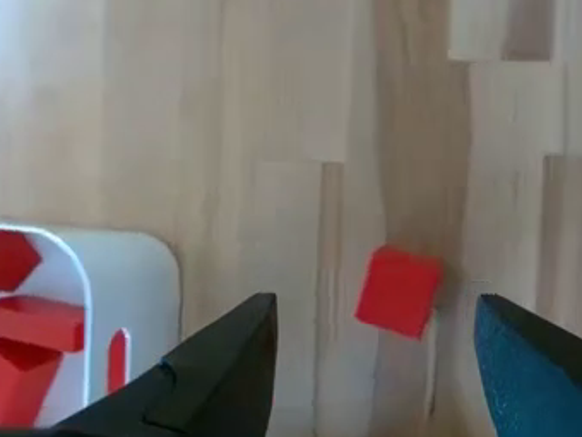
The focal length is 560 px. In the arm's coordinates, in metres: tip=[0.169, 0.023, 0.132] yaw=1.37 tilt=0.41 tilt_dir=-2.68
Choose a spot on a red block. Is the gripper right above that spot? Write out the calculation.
Red block: at (394, 290)
Where the gripper would land: (441, 261)
Error right in the picture ≈ -0.018 m
Error up in the picture ≈ -0.012 m
Picture right, in the arm's axes = (cos(yaw), sin(yaw)) = (cos(1.37), sin(1.37)) = (0.199, 0.980)
Picture up, in the arm's axes = (-sin(yaw), cos(yaw)) = (-0.980, 0.199)
Move = error right × picture right + error up × picture up = -0.018 × (0.199, 0.980) + (-0.012) × (-0.980, 0.199) = (0.008, -0.020) m
New position = tip + move = (0.169, 0.023) + (0.008, -0.020) = (0.177, 0.003) m
Length of the move = √(0.008² + (-0.020)²) = 0.022 m
Lined up (within 0.02 m)? 0.022 ≥ 0.02, so no
